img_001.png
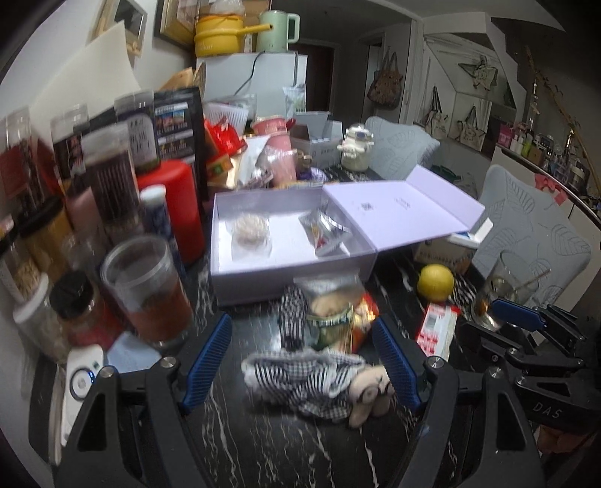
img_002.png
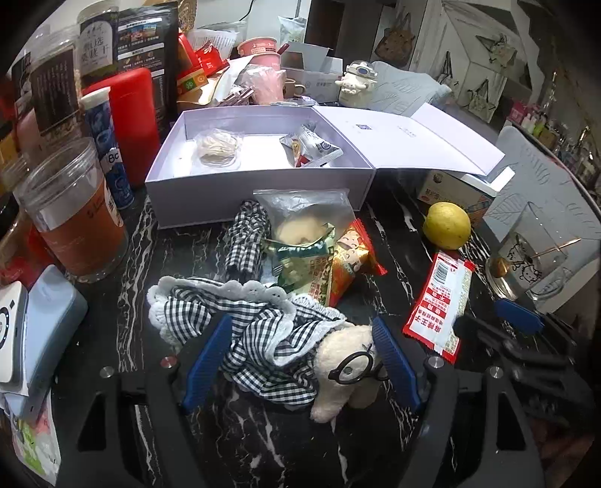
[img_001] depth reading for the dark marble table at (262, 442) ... 16.3 cm
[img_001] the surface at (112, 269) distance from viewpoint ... 18.8 cm
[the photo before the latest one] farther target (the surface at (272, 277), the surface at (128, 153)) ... the surface at (272, 277)
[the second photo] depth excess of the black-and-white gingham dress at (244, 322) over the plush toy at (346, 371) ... 2.2 cm
